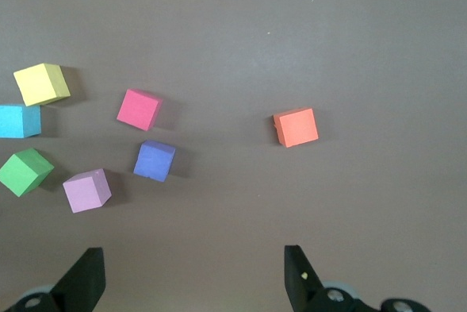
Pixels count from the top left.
1. In the image, to move the pink block located at (139,107) to the blue block located at (155,155), is the direction down or up? Return JSON.
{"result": "down"}
2. Determine whether the gripper lies to the right or left of the blue block located at (155,155) in image coordinates. Return JSON.
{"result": "right"}
3. if the gripper shifts left, is it moving toward the pink block located at (139,107)? Return JSON.
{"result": true}
